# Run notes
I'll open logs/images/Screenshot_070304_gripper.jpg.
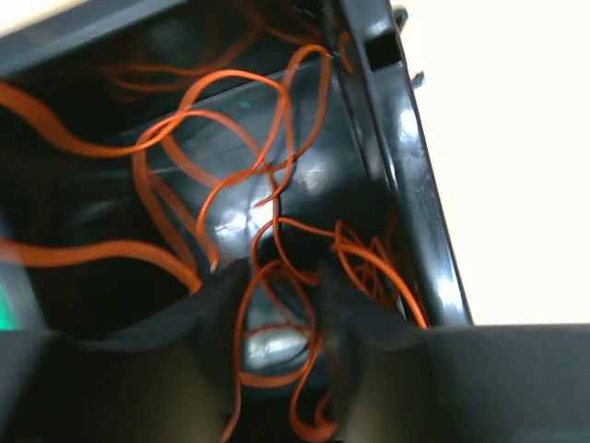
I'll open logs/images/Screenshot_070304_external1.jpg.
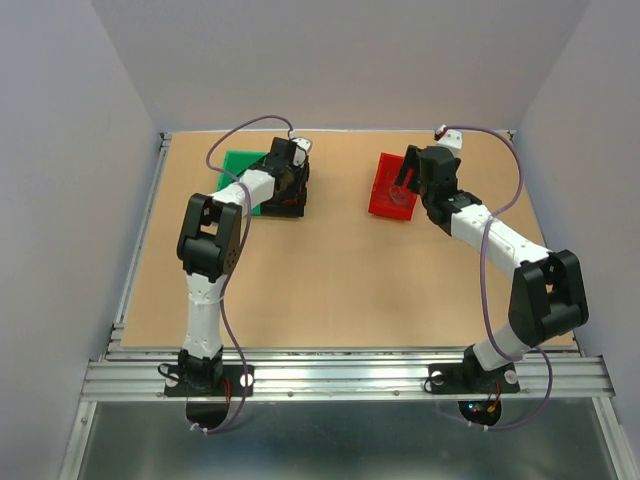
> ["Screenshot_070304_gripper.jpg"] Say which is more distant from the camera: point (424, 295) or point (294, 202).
point (294, 202)
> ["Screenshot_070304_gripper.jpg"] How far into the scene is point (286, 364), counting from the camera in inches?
6.9
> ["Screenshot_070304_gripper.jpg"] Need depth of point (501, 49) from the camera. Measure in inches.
5.6
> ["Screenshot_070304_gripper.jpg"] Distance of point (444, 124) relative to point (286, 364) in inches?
5.1
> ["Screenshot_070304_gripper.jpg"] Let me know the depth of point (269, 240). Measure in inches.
6.5
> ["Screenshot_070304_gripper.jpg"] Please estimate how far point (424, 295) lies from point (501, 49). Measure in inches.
4.4
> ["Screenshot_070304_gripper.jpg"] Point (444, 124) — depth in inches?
5.9
